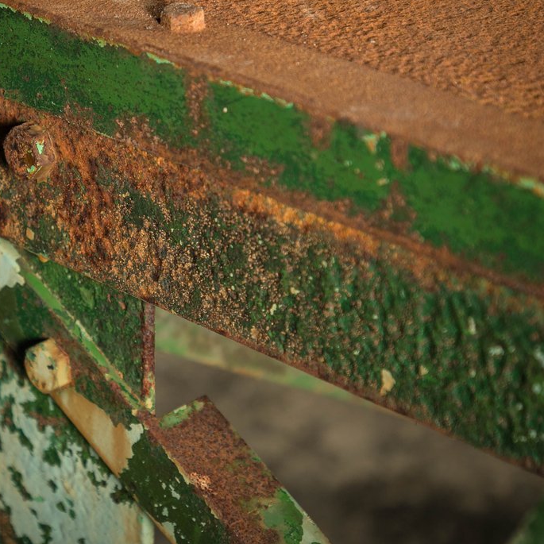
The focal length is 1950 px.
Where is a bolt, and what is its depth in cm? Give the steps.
Location: (29, 152)
Edges: (15, 125), (44, 179)
Size in pixels = √((44 - 15)² + (179 - 125)²) = 61 px
Real size ≈ 1.9 cm
Depth = focal length × real size / size in pixels = 1950 × 1.9 / 61 = 60.7 cm
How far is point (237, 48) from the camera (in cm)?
57.9
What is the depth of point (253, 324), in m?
0.58
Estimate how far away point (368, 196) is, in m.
0.54
